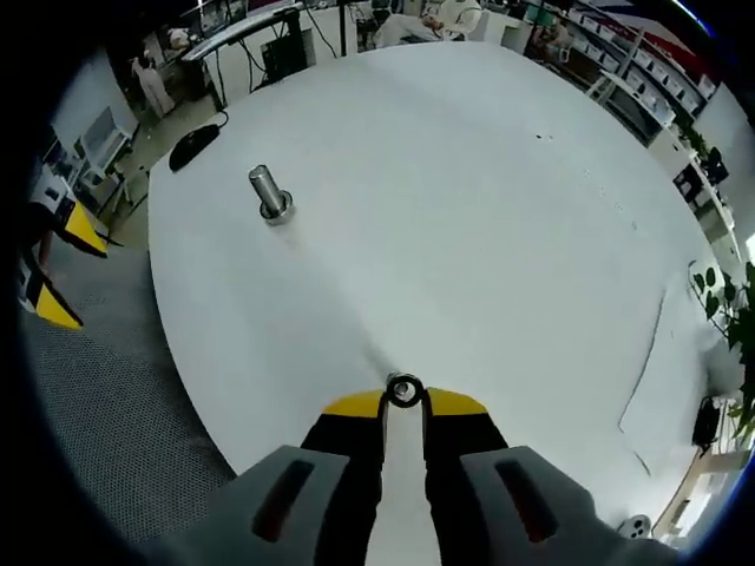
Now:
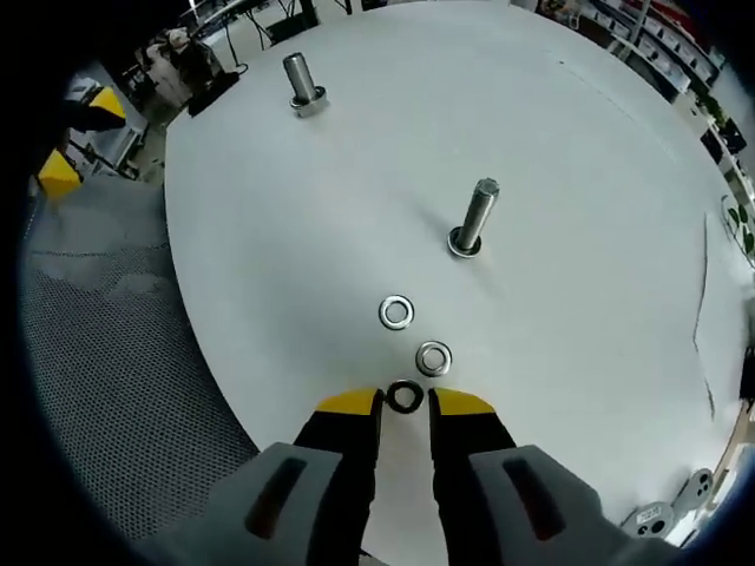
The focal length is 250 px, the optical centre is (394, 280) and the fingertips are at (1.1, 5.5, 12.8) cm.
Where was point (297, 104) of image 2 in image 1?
[266, 213]
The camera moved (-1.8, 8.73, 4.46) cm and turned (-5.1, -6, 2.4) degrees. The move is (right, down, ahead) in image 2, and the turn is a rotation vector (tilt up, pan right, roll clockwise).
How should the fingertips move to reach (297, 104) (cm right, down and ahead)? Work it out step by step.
In image 1: (266, 213)
Lens distortion: too large to triangulate
Depth ≈ 17.7 cm
Right of the camera ≈ -9.1 cm
Down from the camera ≈ -16.5 cm
Offset = (right, down, depth) − fingertips = (-9.1, -16.5, 17.7) − (1.1, 5.5, 12.8) = (-10.2, -22.0, 4.9) cm
Between the fingers? no
